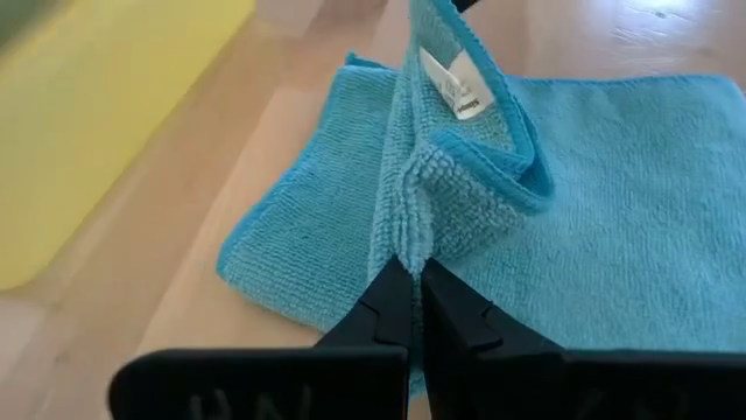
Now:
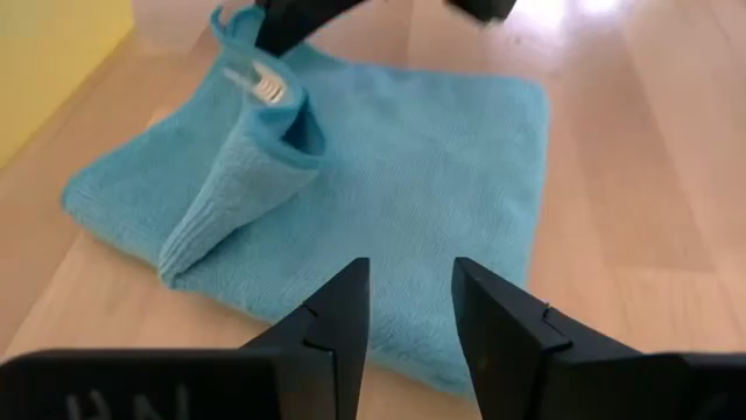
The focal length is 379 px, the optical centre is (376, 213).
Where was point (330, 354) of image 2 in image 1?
on the gripper
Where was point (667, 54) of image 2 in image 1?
out of view
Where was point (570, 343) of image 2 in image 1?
on the gripper
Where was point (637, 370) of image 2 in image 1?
on the gripper
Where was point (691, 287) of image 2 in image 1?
out of view
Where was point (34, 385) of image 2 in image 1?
on the gripper
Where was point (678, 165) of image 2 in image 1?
out of view
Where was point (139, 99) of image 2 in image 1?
[259, 81]
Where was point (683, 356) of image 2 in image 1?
on the gripper
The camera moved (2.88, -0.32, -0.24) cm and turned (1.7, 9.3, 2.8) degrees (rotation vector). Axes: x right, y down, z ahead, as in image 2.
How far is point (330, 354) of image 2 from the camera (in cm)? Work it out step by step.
Match in image 1: it moves with the camera, so can't triangulate
Estimated depth ≈ 6.0 cm
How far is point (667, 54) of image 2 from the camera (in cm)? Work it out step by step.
Match in image 1: out of view, so can't triangulate
Estimated depth ≈ 24.7 cm
